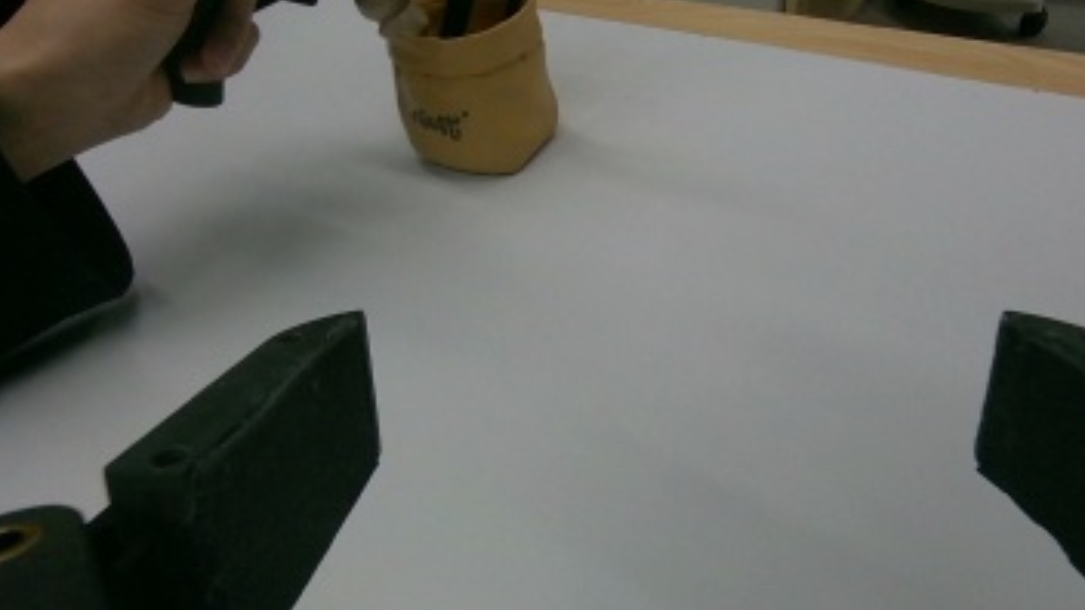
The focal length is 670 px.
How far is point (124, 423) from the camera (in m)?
0.26
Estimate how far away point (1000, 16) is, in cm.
169.6
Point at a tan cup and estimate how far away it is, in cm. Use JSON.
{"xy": [479, 103], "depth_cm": 32.4}
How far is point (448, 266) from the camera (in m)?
0.31
